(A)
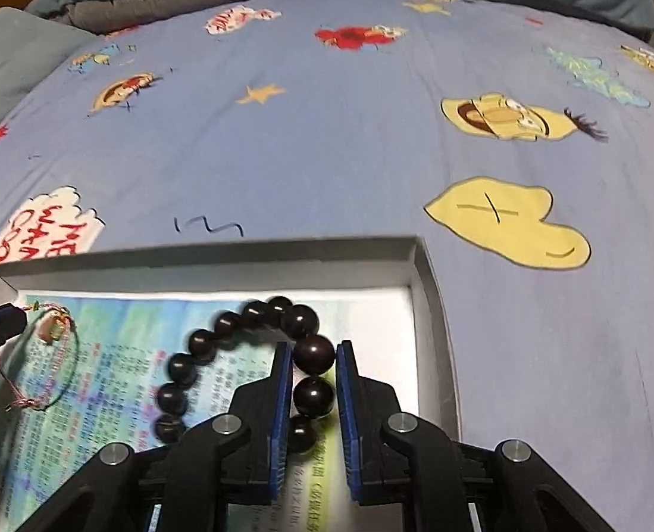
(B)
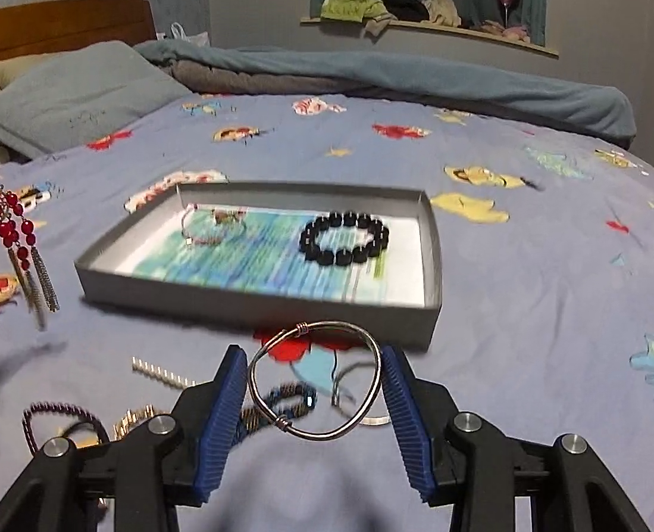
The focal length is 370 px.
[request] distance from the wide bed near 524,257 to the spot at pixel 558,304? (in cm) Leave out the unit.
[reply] 7.2
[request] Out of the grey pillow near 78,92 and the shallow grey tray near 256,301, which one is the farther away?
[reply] grey pillow
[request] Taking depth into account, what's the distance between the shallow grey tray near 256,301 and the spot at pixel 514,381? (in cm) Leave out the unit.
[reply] 17.4
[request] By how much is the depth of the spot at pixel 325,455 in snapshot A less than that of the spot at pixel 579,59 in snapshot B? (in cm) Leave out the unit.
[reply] 146.4
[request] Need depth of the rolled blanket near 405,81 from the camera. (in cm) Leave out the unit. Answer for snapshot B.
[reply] 103.5
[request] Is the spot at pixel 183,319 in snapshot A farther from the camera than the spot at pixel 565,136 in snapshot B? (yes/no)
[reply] no
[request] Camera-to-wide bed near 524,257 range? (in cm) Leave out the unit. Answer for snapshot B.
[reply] 32.2
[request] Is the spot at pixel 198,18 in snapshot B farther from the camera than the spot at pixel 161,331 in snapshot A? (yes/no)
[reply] yes
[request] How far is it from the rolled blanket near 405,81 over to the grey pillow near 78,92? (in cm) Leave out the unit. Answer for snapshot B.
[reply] 98.2
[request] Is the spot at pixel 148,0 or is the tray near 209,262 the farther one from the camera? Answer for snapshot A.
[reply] spot at pixel 148,0
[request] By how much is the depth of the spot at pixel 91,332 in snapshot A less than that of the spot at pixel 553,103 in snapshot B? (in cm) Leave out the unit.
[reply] 71.9
